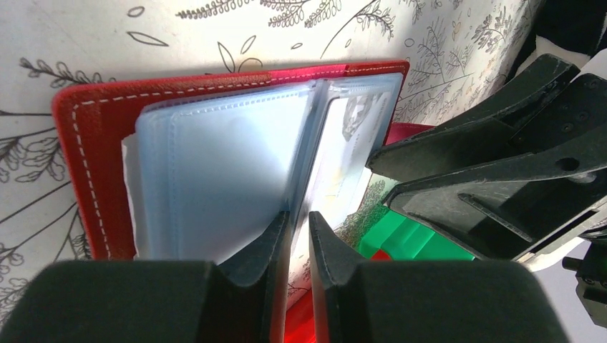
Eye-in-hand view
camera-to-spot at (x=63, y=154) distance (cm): 7.1
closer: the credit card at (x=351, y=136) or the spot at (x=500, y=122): credit card at (x=351, y=136)
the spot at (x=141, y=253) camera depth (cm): 9.2
